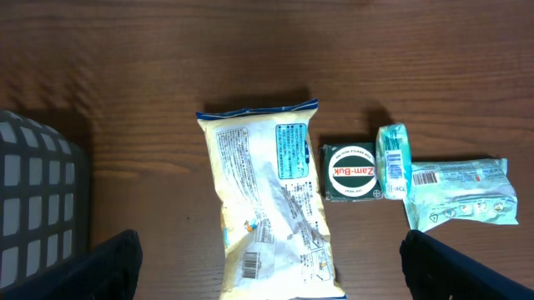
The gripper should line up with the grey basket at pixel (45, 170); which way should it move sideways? Left.
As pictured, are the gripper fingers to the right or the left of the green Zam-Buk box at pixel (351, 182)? Left.
